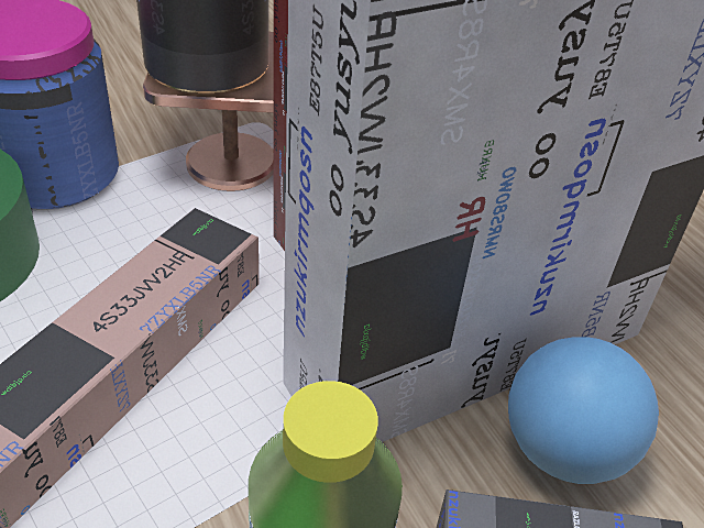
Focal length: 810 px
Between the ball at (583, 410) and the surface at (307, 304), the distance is 125 mm.
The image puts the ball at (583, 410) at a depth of 342 mm.
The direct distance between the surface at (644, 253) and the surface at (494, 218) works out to 118 mm.
